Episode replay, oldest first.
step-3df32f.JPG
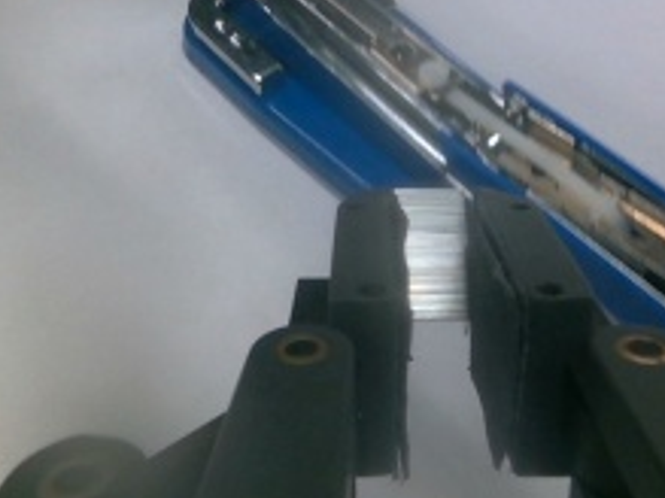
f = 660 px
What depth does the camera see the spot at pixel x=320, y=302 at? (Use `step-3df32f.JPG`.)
85 mm
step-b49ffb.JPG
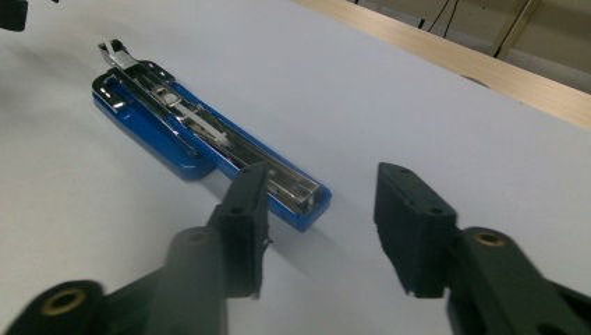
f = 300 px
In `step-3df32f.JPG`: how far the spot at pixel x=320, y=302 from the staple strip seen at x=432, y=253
19 mm
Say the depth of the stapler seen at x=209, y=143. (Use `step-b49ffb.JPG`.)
176 mm
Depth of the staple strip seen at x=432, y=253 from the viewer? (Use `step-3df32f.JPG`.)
93 mm
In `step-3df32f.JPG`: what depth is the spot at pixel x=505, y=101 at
153 mm
